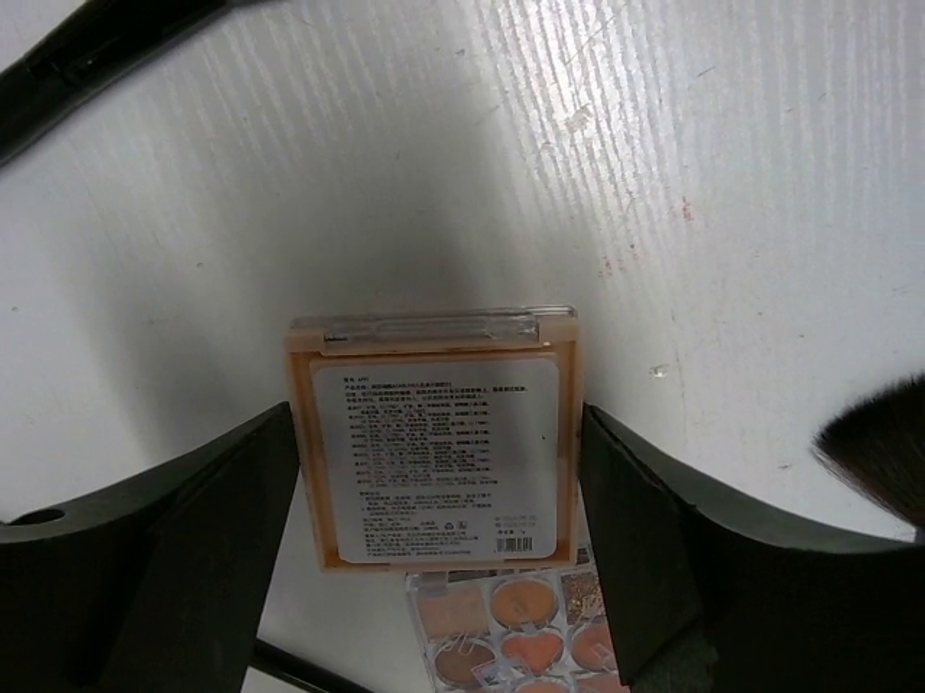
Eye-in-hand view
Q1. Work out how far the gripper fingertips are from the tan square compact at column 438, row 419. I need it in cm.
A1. 1.4

